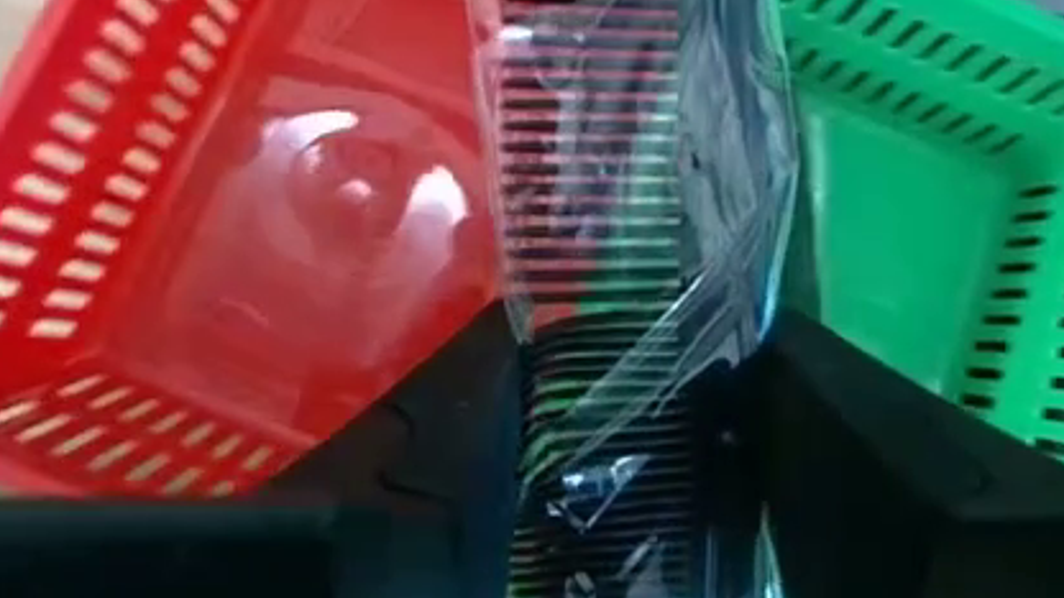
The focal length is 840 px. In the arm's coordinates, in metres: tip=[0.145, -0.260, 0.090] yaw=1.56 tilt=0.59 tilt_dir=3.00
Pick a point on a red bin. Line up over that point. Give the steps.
Red bin: at (121, 236)
Going straight down, the gripper lands at: (634, 329)
Gap right in the image ≈ -0.104 m
Gap up in the image ≈ 0.025 m
Image right, in the arm's axes = (cos(yaw), sin(yaw)) = (cos(1.56), sin(1.56)) = (0.011, 1.000)
Image up, in the arm's axes = (-sin(yaw), cos(yaw)) = (-1.000, 0.011)
Move = gap right × image right + gap up × image up = -0.104 × (0.011, 1.000) + 0.025 × (-1.000, 0.011) = (-0.026, -0.104) m
Target = tip + move = (0.145, -0.260) + (-0.026, -0.104) = (0.119, -0.364) m
Distance to move = √((-0.026)² + (-0.104)²) = 0.107 m
Lined up before the move (within 0.02 m)? 0.107 ≥ 0.02, so no
